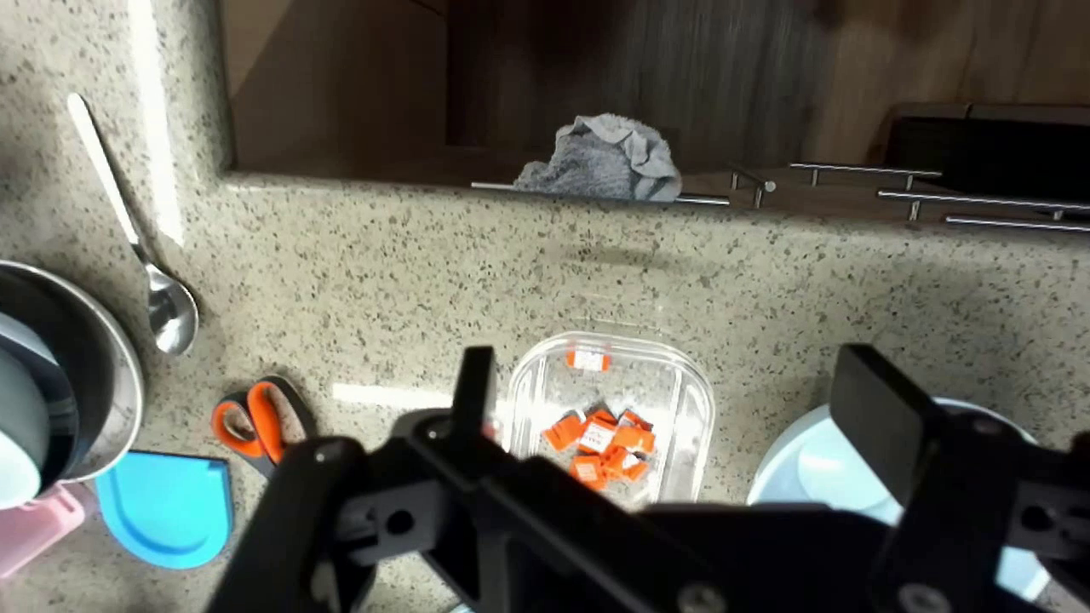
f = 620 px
width of the blue cover in scene:
4.2 in
